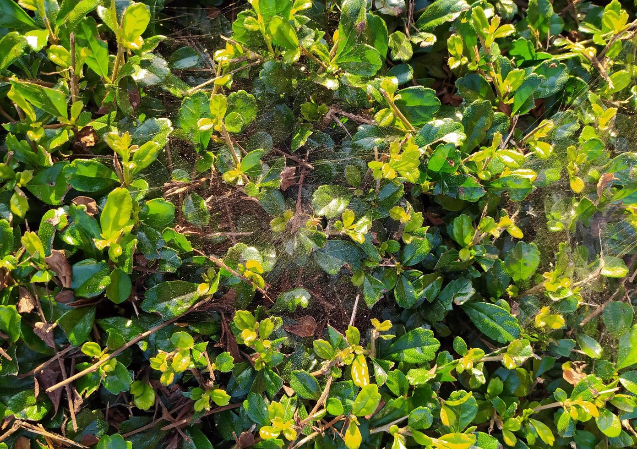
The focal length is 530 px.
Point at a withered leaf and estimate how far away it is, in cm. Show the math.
Position in the image: (50, 381)
Edges: (46, 367), (57, 412)
Size in the image = sqrt((57 - 46)**2 + (412 - 367)**2) = 46 px
Real size ~ 3.1 cm
Depth = focal length * real size / size in the image = 530 * 3.1 / 46 = 35.7 cm
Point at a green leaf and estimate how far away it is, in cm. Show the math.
Position in the image: (93, 46)
Edges: (79, 2), (102, 77)
Size in the image = sqrt((102 - 79)**2 + (77 - 2)**2) = 78 px
Real size ~ 5.3 cm
Depth = focal length * real size / size in the image = 530 * 5.3 / 78 = 36.0 cm
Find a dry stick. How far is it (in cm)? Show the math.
Position in the image: (123, 347)
Edges: (47, 392), (209, 298)
Size in the image = sqrt((209 - 47)**2 + (392 - 298)**2) = 187 px
Real size ~ 12.2 cm
Depth = focal length * real size / size in the image = 530 * 12.2 / 187 = 34.6 cm
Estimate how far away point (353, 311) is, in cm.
38.0
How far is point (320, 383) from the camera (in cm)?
37.4
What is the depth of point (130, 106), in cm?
37.2
